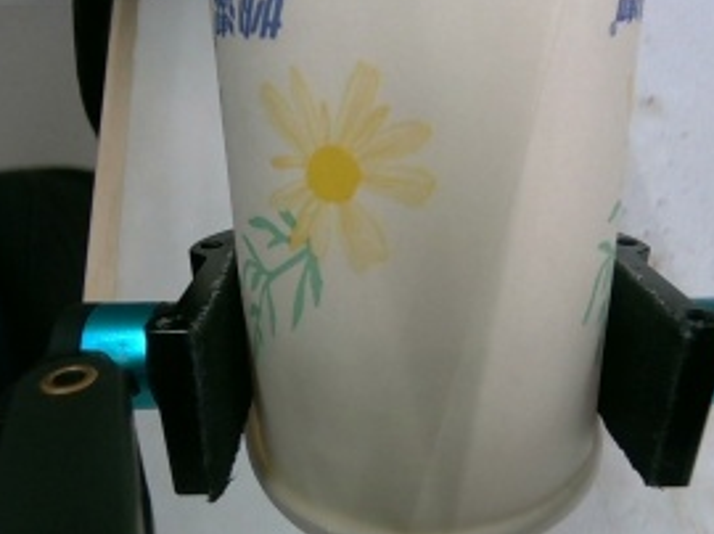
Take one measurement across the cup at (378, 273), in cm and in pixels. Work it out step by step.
Real size ≈ 5.5 cm
Opposite edges: (241, 273), (609, 273)
Apparent size = 609 - 241 = 368 px
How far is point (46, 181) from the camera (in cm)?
33.5
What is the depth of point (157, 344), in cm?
8.0
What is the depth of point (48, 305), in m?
0.293
